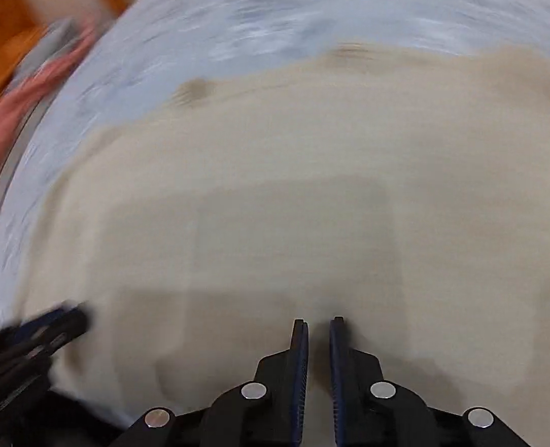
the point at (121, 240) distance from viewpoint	23 cm
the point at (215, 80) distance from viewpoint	28 cm
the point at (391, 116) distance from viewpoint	18 cm
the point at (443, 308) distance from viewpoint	12 cm
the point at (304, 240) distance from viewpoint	16 cm
